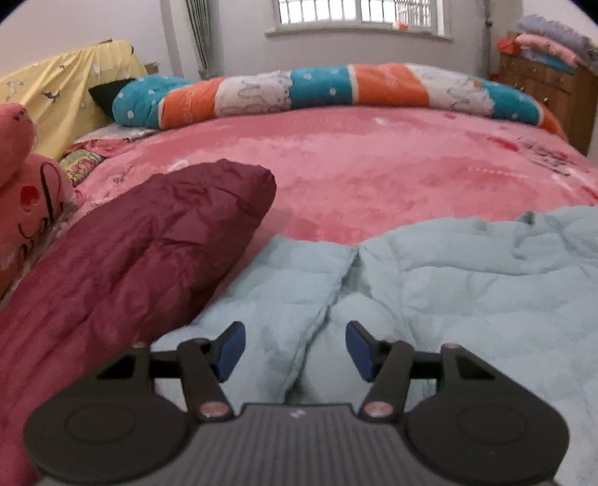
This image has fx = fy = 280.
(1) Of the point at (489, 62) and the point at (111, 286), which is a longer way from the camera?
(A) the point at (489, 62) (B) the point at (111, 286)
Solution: (A)
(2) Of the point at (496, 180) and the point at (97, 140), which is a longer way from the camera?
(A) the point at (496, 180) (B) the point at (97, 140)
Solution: (B)
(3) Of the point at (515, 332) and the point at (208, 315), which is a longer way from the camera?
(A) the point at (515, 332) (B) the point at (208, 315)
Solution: (B)
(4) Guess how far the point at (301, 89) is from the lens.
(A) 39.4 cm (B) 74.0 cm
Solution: (B)
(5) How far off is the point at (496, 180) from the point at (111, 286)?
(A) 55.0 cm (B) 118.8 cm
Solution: (A)
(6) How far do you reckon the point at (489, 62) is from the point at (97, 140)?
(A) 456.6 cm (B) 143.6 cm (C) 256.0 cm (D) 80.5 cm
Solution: (C)
